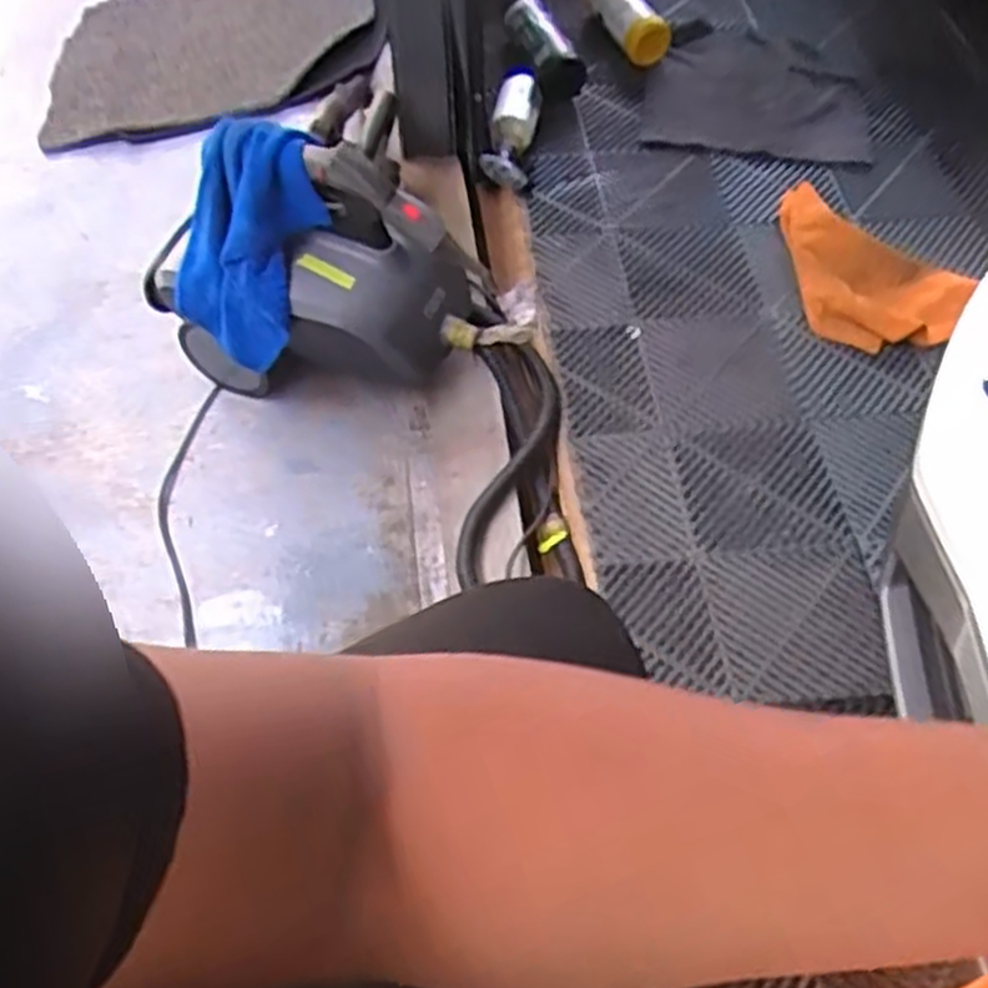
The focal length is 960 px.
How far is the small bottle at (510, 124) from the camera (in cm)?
151.4
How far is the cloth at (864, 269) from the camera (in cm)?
139.1
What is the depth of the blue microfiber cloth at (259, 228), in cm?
116.1
